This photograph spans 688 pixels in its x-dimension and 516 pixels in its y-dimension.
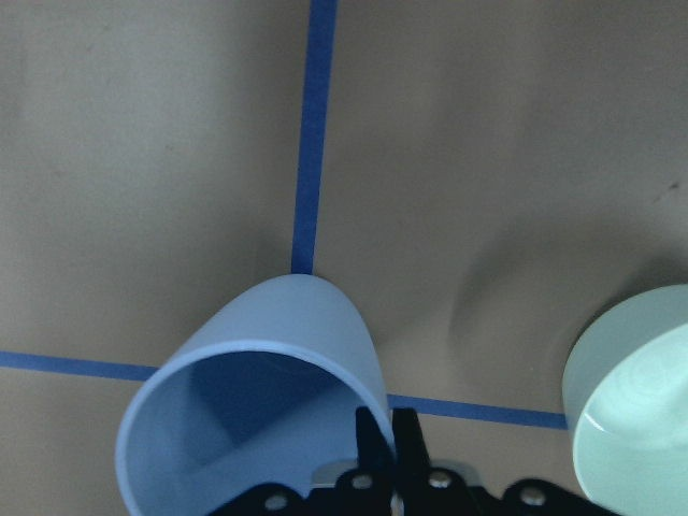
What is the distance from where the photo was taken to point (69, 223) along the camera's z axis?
0.734ft

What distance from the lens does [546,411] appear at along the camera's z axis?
25.5 cm

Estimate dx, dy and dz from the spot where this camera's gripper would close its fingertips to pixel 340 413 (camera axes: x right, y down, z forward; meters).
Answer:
(-0.015, 0.006, 0.047)

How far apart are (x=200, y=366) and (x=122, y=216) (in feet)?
0.263

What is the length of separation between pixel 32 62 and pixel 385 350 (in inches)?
7.67

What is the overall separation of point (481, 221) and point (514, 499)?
132 mm

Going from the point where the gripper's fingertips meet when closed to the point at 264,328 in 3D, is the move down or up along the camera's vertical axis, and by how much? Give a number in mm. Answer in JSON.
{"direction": "up", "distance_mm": 38}

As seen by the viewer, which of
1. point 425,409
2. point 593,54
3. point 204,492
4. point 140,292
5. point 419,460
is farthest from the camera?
point 425,409

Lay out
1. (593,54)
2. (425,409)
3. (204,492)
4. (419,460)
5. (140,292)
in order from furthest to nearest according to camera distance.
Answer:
(425,409) > (140,292) > (593,54) > (204,492) > (419,460)

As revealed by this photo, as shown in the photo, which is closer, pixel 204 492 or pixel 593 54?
pixel 204 492

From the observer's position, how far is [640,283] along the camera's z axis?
0.225 metres

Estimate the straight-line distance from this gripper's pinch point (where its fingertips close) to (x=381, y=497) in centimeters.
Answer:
5.3

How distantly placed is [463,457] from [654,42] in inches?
8.37

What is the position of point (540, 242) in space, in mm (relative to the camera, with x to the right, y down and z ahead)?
(85, -8, 219)

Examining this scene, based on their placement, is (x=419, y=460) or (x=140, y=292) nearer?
(x=419, y=460)

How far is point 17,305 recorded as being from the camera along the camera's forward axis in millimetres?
242

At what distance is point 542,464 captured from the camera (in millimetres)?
269

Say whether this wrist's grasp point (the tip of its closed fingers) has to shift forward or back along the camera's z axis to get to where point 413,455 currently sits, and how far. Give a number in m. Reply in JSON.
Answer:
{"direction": "back", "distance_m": 0.033}

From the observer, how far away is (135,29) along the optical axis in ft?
0.625

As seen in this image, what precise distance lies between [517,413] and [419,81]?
0.172 meters

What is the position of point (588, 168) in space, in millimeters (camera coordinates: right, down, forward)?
(99, -38, 205)

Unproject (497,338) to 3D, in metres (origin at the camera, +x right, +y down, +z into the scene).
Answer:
(0.072, 0.037, 0.239)

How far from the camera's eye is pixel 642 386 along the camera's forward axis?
9.67 inches

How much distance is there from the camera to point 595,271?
0.223 meters

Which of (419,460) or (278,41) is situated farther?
(278,41)

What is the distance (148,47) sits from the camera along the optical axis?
0.193 metres

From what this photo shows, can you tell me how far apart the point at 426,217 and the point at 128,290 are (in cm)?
14.3
